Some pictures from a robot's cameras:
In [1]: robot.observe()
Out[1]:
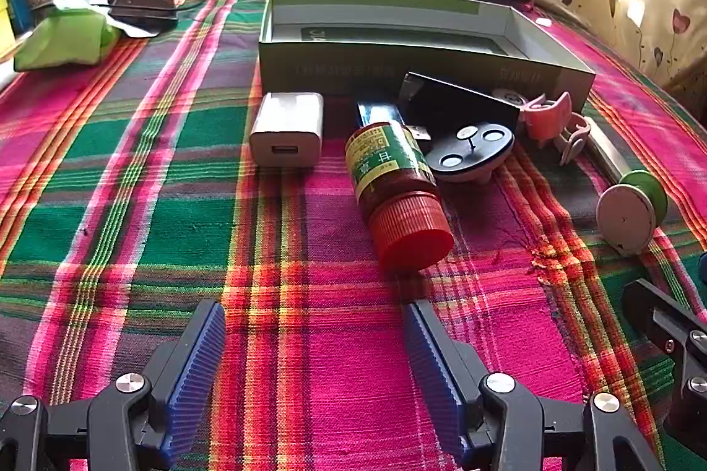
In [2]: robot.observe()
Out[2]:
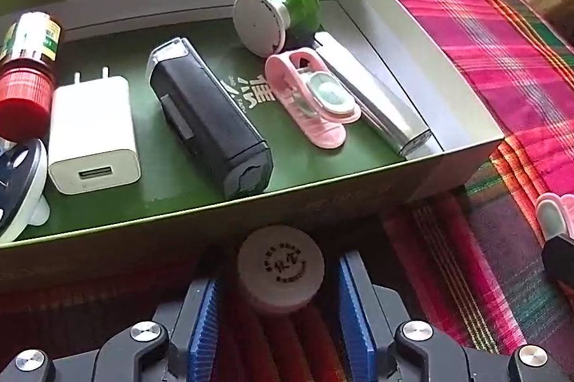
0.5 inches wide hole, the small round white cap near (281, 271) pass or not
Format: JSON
{"estimate": false}
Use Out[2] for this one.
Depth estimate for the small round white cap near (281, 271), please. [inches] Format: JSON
{"estimate_in": 4.4}
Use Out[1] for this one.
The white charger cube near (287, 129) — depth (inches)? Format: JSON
{"estimate_in": 6.6}
